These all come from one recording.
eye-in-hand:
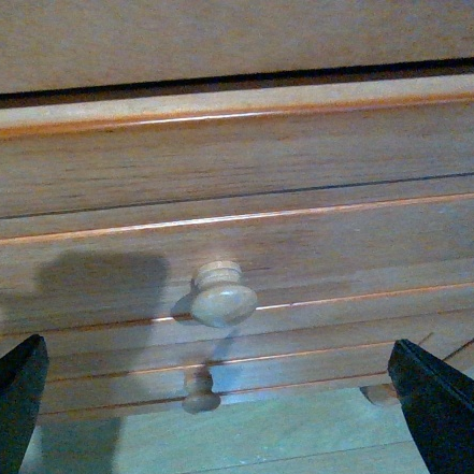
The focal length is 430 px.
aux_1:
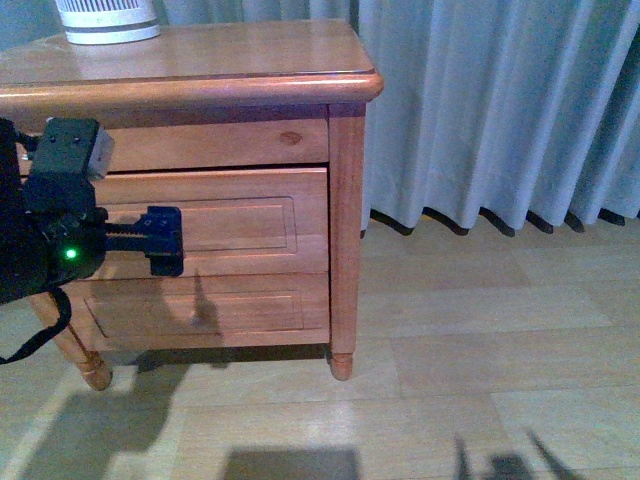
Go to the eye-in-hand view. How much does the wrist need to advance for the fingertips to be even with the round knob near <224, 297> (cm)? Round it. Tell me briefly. Estimated 3 cm.
